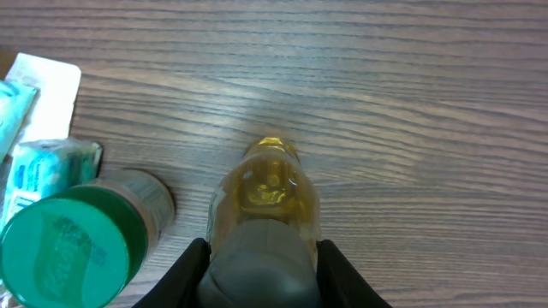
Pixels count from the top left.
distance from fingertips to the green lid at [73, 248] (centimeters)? 11.3 centimetres.
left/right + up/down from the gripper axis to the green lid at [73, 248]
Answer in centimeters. Left 10.2 centimetres, down 3.2 centimetres.
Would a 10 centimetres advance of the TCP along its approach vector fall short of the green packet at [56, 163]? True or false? False.
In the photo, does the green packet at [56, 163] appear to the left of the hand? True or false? True.
